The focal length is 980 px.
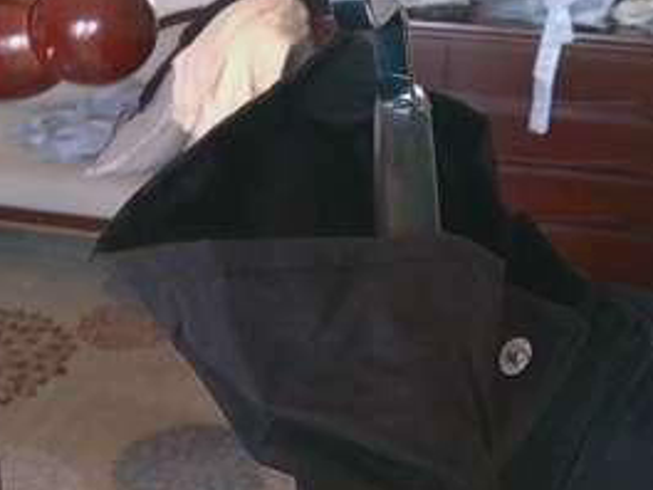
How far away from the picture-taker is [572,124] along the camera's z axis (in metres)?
2.87

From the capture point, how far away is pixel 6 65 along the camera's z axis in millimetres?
262

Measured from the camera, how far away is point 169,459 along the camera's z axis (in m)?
2.38

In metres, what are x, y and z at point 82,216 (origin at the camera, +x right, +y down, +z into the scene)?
(-0.745, -0.085, 3.022)

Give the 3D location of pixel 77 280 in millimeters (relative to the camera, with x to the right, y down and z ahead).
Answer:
(-806, 119, 3197)

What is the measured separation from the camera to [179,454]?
238.8 centimetres

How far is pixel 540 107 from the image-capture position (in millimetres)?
2824

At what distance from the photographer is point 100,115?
10.622ft

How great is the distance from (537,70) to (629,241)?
2.015 ft

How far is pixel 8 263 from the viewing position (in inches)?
130.97

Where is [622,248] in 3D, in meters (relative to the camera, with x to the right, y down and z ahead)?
(0.913, 0.012, 2.987)

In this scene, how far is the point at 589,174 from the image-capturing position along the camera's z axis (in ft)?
9.57

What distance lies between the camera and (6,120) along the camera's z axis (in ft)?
11.30
